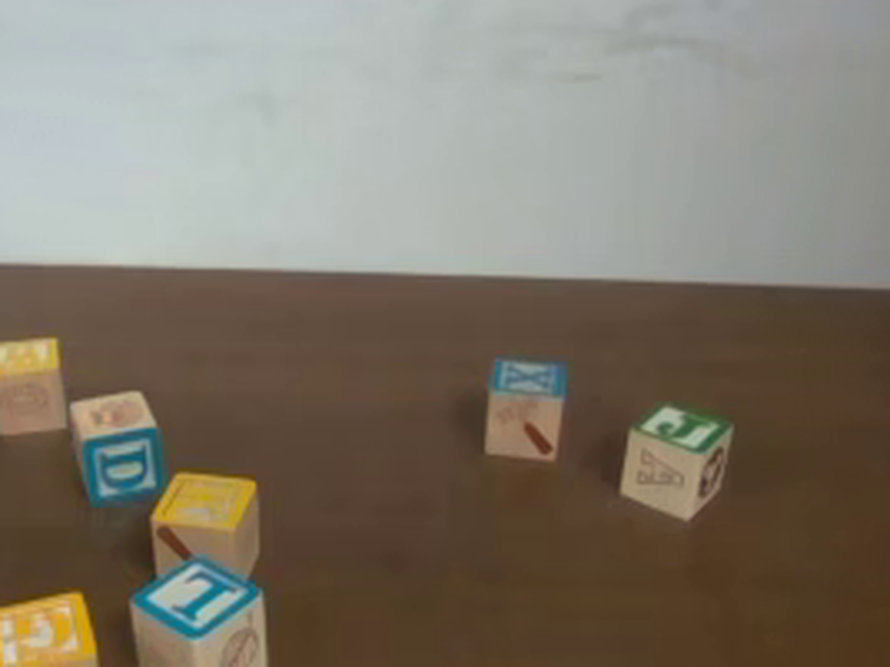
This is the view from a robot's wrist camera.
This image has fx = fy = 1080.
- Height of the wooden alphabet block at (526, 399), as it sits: 0.032 m
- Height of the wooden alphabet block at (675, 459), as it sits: 0.030 m
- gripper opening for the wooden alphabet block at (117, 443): 0.034 m
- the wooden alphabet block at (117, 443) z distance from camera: 0.428 m
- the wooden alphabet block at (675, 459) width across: 0.037 m
